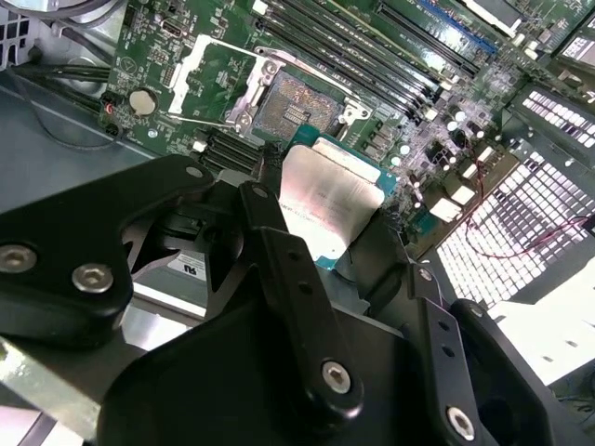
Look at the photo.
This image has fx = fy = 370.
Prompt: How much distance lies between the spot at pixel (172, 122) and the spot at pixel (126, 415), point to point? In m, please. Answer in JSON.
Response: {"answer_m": 0.290}

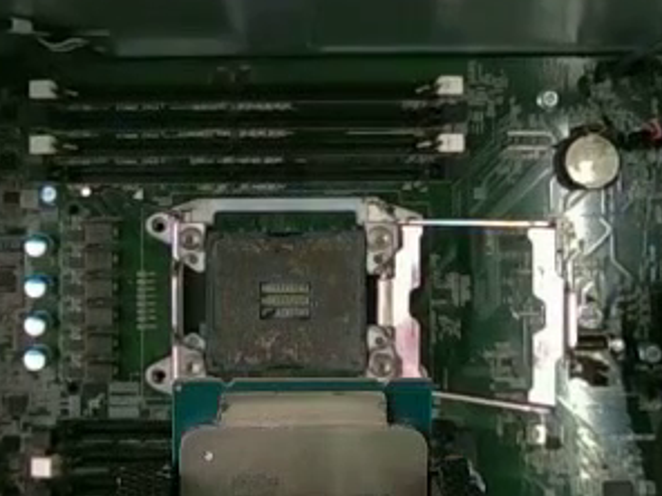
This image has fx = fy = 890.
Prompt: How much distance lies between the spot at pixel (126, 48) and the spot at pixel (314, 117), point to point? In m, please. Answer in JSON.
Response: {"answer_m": 0.075}

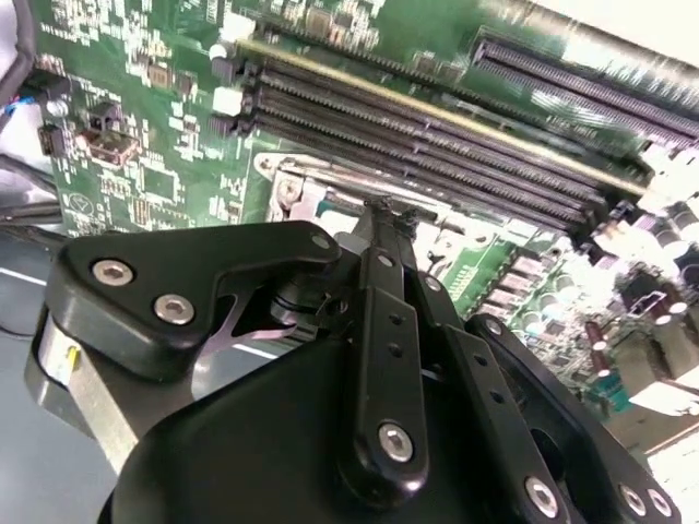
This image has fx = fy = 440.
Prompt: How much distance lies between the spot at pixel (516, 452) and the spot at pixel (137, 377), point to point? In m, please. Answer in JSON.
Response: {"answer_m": 0.063}

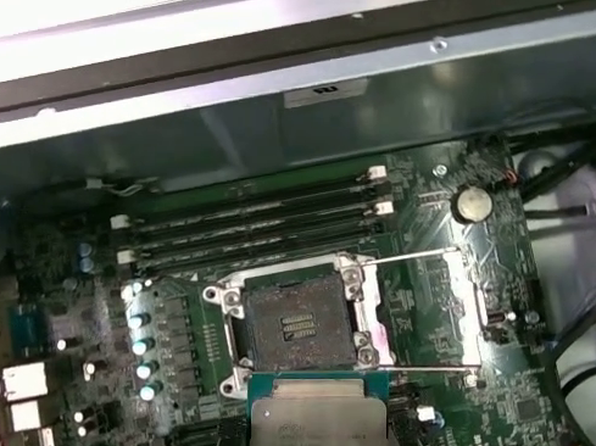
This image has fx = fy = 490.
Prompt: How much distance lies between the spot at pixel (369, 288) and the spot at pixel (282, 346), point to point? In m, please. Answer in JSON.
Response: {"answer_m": 0.060}

